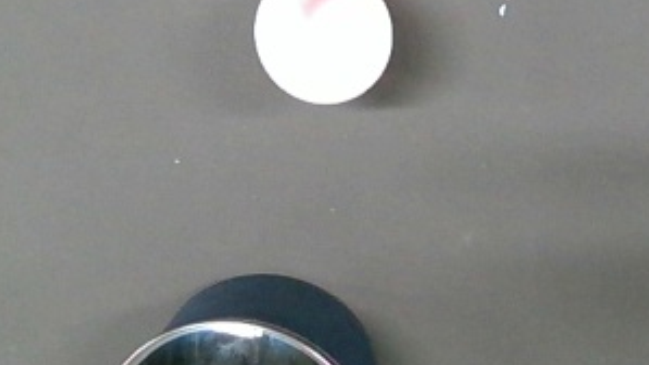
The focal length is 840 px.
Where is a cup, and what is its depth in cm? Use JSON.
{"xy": [324, 33], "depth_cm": 47.8}
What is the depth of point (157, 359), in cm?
51.9
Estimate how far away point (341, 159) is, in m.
0.561
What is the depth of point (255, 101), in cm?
55.5
